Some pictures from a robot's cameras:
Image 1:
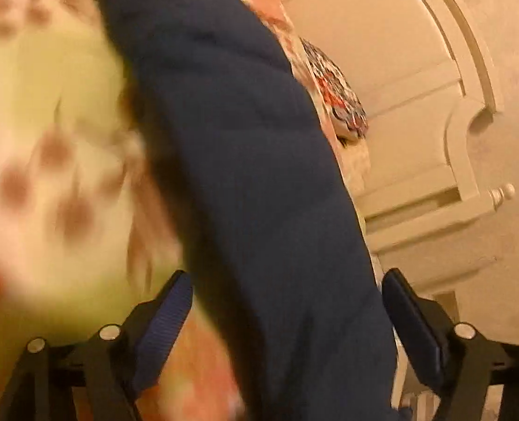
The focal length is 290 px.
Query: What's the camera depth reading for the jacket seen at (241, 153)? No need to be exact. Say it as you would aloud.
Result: Thirteen centimetres
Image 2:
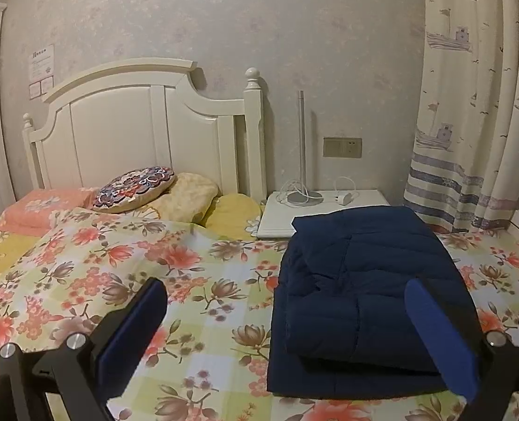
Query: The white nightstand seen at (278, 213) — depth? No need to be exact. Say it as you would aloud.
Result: One hundred eleven centimetres
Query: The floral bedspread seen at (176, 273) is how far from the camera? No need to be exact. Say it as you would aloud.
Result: Fifty-three centimetres
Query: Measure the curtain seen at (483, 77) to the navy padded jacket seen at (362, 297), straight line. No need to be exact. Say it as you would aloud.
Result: Seventy-five centimetres
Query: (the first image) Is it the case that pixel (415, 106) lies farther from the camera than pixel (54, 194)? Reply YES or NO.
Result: YES
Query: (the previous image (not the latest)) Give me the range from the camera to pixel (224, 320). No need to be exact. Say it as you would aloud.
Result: Thirteen centimetres
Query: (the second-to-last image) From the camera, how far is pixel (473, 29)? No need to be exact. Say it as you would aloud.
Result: Sixty-one centimetres
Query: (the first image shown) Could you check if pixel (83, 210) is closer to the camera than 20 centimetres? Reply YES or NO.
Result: YES
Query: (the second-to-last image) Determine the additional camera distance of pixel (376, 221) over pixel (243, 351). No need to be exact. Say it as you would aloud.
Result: Eighty-three centimetres
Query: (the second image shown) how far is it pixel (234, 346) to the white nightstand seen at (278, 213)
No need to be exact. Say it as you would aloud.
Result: Seventy-eight centimetres
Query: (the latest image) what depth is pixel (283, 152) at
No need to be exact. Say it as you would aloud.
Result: One hundred twenty-six centimetres
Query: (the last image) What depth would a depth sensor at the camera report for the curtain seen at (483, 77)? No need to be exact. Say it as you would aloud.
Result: Fifty-six centimetres
